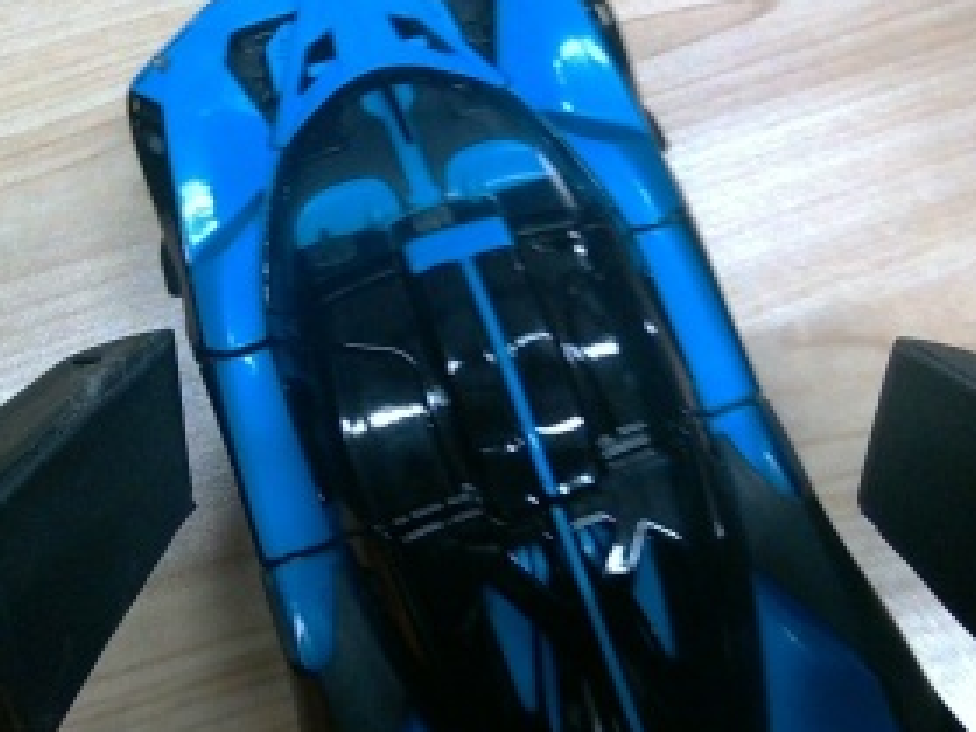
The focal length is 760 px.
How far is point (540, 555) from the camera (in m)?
0.07
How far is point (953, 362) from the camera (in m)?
0.08
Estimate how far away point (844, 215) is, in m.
0.12
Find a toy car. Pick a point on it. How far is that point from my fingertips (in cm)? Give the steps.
Where the fingertips would meet: at (519, 394), depth ~ 11.4 cm
Toy car: at (564, 586), depth ~ 6.8 cm
Ahead = object depth - fingertip depth = 6.8 - 11.4 = -4.6 cm
Right of the fingertips ~ 0.0 cm
Down from the fingertips ~ 1.4 cm
Distance = sqrt(ahead**2 + right**2 + down**2) = sqrt((-4.6)**2 + 0.0**2 + 1.4**2) = 4.8 cm
